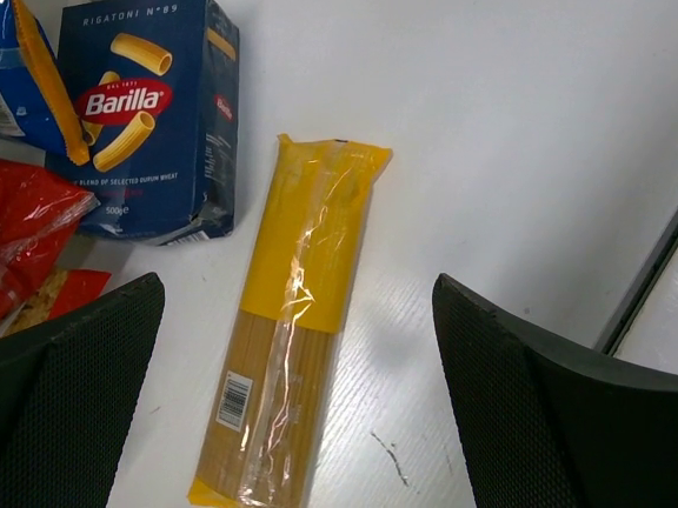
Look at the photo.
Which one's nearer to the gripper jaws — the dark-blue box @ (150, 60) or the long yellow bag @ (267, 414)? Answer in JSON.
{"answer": "long yellow bag"}
